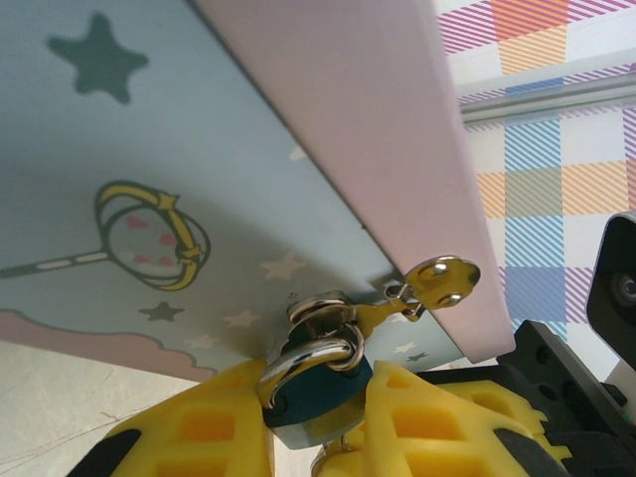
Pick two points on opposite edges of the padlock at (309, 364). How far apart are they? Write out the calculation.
Physical size ≈ 3.0 cm
Opposite edges: (294, 305), (329, 440)
Apparent size = √((329 - 294)² + (440 - 305)²) = 139 px
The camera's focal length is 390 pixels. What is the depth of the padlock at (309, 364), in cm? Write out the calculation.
Depth = focal length · physical size / apparent size = 390 · 3.0 / 139 = 8.4 cm
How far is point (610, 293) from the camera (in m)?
0.112
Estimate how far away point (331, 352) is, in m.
0.077
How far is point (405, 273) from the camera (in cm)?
8.2
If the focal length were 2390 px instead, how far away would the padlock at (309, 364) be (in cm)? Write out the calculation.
Depth = focal length · physical size / apparent size = 2390 · 3.0 / 139 = 51.6 cm
